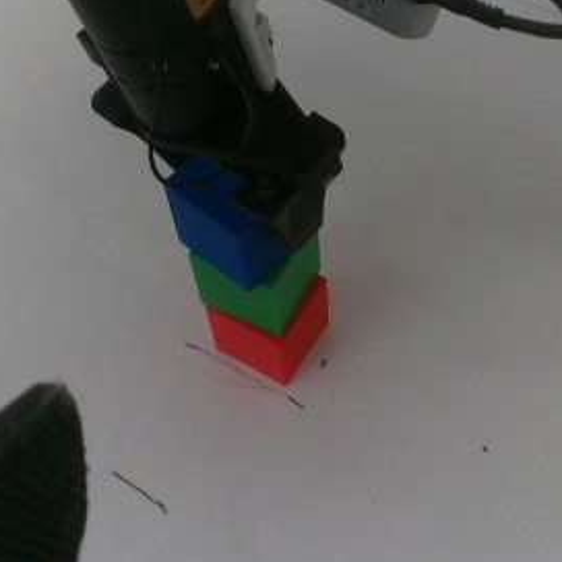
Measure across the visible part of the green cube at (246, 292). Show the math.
True span ≈ 6.0 cm
Endpoints: (202, 298), (308, 284)
Apparent span = √((308 − 202)² + (298 − 284)²) = 107 px
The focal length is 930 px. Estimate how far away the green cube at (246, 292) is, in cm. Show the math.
Distance = focal length × true span / apparent span = 930 × 6.0 / 107 = 52.1 cm
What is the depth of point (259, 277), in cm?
46.0
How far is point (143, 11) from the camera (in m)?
0.305
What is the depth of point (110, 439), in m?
0.523
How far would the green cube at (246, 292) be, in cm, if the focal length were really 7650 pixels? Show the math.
Distance = focal length × true span / apparent span = 7650 × 6.0 / 107 = 429.0 cm
